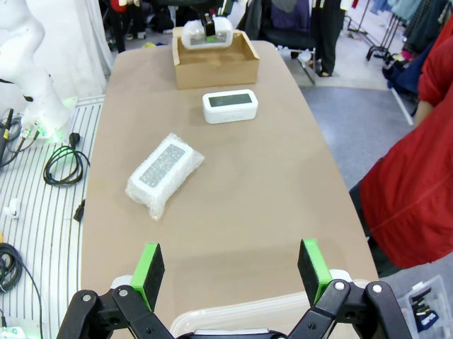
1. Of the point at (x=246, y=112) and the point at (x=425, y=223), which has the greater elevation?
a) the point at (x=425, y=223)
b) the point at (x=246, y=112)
a
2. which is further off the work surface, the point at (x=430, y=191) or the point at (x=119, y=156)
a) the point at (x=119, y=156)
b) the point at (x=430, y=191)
b
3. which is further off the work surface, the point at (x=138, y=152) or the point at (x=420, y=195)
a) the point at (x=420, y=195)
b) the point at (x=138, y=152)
a
